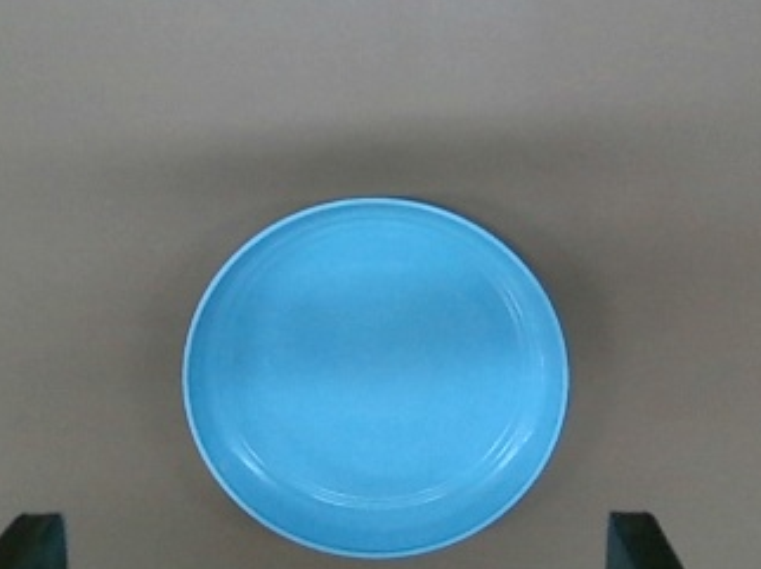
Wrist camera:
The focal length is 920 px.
> How much reach is still needed along the approach axis to get level with the blue plate seen at (376, 360)?
Only counting the approach direction, the blue plate seen at (376, 360) is forward of the fingertip plane by 31.8 centimetres.
